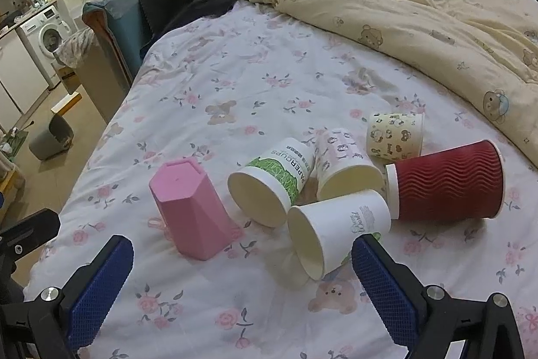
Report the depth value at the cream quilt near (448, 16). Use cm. 41.5 cm
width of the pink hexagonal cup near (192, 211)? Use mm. 54 mm
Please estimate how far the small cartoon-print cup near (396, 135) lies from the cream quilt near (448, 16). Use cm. 46.1 cm
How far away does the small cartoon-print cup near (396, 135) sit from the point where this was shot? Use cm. 26.9 cm
